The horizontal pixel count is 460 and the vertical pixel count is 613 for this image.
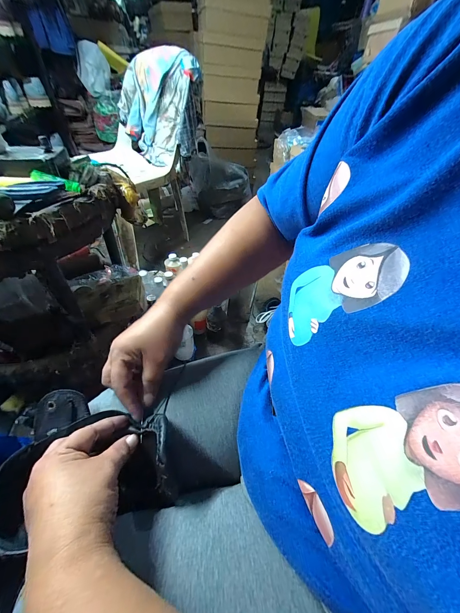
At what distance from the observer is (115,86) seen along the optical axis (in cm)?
136.7

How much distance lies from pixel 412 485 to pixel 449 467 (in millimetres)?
16

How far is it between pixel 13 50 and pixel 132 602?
1.74 metres

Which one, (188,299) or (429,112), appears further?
(188,299)

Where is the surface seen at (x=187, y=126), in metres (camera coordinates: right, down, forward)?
(-0.170, -0.721, 0.984)

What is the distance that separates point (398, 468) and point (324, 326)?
7.9cm

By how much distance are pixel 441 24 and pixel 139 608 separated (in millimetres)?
366

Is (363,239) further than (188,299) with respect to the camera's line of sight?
No

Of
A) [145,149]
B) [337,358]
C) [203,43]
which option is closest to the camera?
[337,358]

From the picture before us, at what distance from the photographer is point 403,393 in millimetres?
121

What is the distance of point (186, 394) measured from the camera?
0.995 ft

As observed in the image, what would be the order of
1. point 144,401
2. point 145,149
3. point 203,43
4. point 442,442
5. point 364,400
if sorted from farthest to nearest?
point 203,43 > point 145,149 > point 144,401 > point 364,400 > point 442,442

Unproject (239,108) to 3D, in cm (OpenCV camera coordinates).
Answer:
(5.8, -124.1, 153.6)

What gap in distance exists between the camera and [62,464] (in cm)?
20.4

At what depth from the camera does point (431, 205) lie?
0.14 metres

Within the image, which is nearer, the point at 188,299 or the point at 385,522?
the point at 385,522

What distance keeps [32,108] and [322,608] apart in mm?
1773

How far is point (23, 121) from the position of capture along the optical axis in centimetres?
105.8

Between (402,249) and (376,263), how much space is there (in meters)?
0.01

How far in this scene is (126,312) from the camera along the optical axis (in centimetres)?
55.7

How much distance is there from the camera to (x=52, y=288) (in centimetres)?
41.9

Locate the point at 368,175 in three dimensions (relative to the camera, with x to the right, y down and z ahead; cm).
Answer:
(9.4, -8.9, 16.8)

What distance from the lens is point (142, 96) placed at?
1.09 meters
